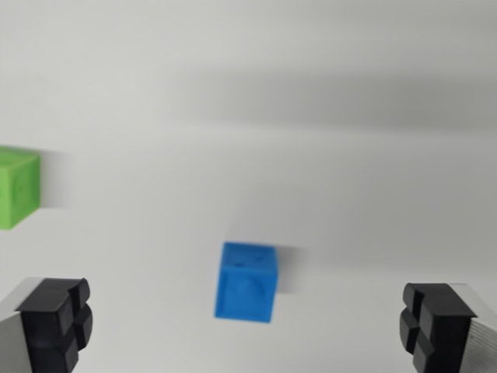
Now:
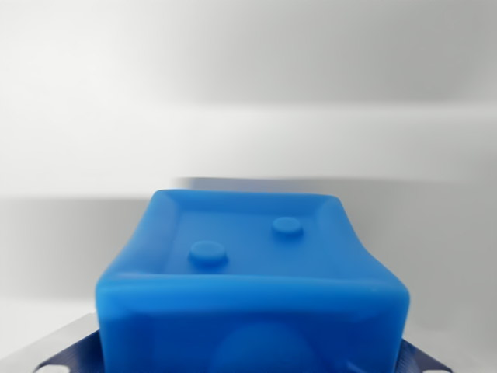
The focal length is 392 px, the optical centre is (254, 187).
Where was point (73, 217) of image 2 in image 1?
[192, 252]
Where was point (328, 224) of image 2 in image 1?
[268, 260]
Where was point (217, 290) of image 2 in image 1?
[242, 275]
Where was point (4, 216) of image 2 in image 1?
[170, 251]
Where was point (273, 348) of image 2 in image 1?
[253, 287]
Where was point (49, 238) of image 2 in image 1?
[183, 258]
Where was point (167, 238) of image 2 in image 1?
[229, 263]
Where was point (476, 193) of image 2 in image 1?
[317, 249]
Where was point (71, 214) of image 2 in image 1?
[192, 251]
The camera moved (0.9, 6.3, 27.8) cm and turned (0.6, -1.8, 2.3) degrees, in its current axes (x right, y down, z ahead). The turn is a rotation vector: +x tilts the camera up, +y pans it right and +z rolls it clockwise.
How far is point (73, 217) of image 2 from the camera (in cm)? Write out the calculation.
Match in image 1: (192, 252)
Lens distortion: small
With the camera's turn undone = (192, 252) rotated by (-0.6, 1.8, -2.3) degrees = (207, 258)
Disparity in x = 207 - 73 = 134 px
Pixels from centre = 207 - 254 = -47 px
Depth = (focal length × move right - pixels from centre × move ahead) / disparity = (392 × 0.9 - (-47) × 27.8) / 134 = (352.8 - (-1306.6)) / 134 = 1659.4 / 134 = 12.4 cm
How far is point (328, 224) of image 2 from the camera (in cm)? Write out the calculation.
Match in image 1: (268, 260)
Lens distortion: small
With the camera's turn undone = (268, 260) rotated by (-0.6, 1.8, -2.3) degrees = (283, 264)
Disparity in x = 283 - 328 = -45 px
Pixels from centre = 283 - 254 = 29 px
Depth = (focal length × move right - pixels from centre × move ahead) / disparity = (392 × 0.9 - 29 × 27.8) / (-45) = (352.8 - 806.2) / (-45) = -453.4 / (-45) = 10.1 cm
